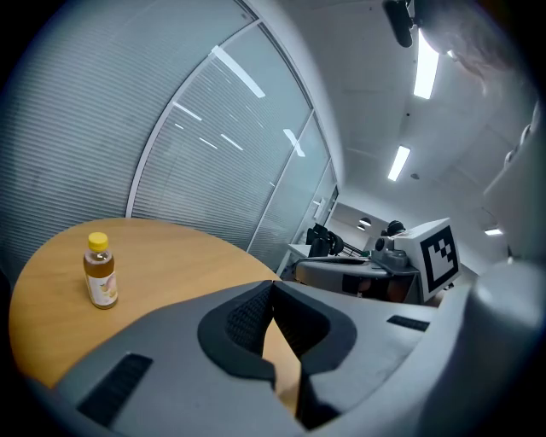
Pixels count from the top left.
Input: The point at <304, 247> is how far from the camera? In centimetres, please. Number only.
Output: 183.4
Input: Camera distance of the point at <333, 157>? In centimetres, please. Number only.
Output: 227.9
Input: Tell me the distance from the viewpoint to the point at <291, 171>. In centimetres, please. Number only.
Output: 143.9
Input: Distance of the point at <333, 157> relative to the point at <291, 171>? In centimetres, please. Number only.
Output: 148.0
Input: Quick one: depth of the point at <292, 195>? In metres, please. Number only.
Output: 1.669
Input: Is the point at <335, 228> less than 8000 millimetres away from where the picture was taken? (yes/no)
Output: yes
